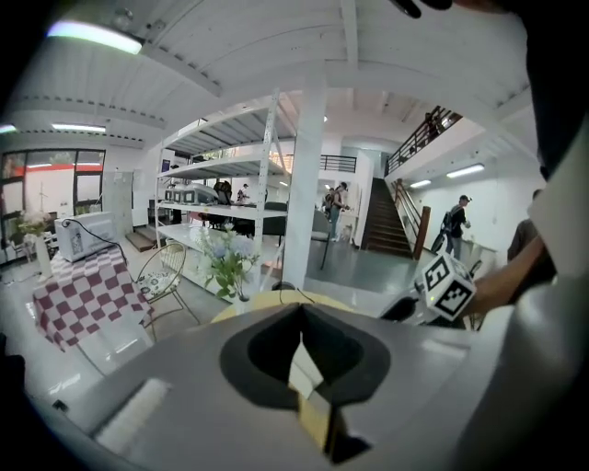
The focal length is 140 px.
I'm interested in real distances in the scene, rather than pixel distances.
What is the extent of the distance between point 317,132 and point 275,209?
963 mm

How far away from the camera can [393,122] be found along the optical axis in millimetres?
4535

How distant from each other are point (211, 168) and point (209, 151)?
963mm

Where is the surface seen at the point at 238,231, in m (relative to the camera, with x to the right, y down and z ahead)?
(-0.964, -0.063, 2.198)

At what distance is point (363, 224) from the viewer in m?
2.94

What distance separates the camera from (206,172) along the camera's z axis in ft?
4.57

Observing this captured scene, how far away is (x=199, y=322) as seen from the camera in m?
1.02

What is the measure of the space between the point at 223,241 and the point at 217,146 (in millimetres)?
2015

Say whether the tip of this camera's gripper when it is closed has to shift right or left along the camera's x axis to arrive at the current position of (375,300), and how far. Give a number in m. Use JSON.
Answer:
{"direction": "right", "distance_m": 0.868}

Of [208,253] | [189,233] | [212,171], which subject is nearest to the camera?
[208,253]

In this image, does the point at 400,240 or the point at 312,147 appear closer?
the point at 312,147

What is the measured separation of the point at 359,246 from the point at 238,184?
6.37m

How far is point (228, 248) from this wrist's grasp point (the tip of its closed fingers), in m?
0.27

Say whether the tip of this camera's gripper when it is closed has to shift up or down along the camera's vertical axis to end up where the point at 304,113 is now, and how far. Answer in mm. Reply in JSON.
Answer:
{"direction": "up", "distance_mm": 1281}

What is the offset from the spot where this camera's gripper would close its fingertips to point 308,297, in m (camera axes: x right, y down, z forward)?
(0.047, 0.237, 0.500)

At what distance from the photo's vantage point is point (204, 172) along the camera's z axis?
1378 mm

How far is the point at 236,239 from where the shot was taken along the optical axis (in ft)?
1.14

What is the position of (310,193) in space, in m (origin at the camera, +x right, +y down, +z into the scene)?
(0.133, -0.407, 1.319)

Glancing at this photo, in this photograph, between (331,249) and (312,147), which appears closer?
(312,147)

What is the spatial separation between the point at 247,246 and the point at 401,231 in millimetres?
4295

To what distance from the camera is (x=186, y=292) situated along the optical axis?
1367 mm

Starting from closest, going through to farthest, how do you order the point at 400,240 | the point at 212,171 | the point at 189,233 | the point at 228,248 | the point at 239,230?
the point at 228,248, the point at 212,171, the point at 189,233, the point at 239,230, the point at 400,240

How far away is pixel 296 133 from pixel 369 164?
2428 mm

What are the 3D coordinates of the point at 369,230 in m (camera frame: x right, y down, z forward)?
(1.663, -0.109, 2.971)

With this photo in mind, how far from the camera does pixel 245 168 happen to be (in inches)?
48.32

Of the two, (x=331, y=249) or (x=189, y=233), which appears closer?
(x=189, y=233)

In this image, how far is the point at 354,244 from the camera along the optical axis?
333.6cm
